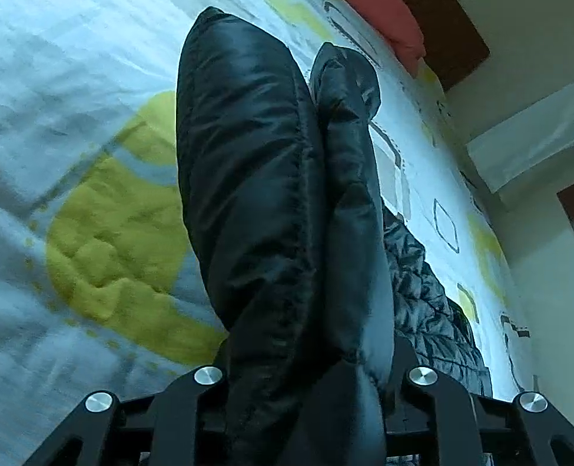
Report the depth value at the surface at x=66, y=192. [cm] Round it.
From the lens, the surface at x=66, y=192 is about 18 centimeters away.
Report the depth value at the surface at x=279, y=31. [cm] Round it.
From the lens, the surface at x=279, y=31 is about 52 centimeters away.
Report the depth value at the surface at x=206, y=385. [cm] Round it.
From the lens, the surface at x=206, y=385 is about 8 centimeters away.
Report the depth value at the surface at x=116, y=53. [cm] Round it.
From the lens, the surface at x=116, y=53 is about 25 centimeters away.
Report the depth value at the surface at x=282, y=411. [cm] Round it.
From the lens, the surface at x=282, y=411 is about 7 centimeters away.
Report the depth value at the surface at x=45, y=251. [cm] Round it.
From the lens, the surface at x=45, y=251 is about 16 centimeters away.
